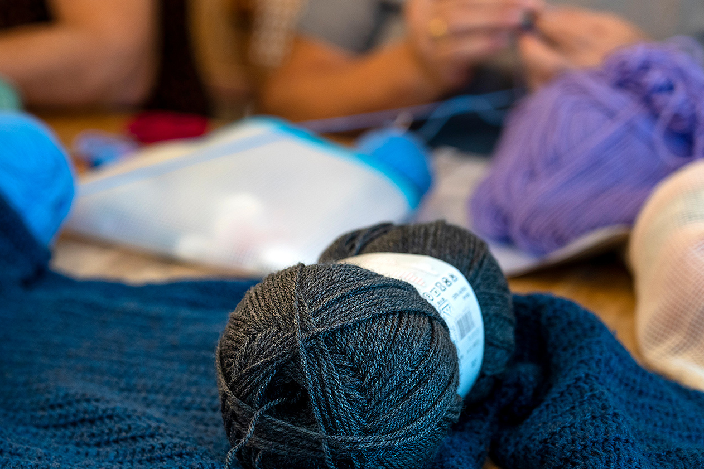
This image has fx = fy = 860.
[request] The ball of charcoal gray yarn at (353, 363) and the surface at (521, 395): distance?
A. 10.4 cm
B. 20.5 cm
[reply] A. 10.4 cm
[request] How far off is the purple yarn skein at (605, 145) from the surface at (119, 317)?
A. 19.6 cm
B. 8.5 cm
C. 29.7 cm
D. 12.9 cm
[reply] C. 29.7 cm
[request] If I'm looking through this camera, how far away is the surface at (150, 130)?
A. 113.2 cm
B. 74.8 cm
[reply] B. 74.8 cm
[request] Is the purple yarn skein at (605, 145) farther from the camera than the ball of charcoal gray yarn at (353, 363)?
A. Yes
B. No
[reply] A. Yes
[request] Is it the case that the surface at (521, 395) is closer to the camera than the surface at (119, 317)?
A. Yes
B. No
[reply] A. Yes
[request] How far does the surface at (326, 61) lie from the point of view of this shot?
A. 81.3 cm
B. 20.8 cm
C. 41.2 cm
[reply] A. 81.3 cm
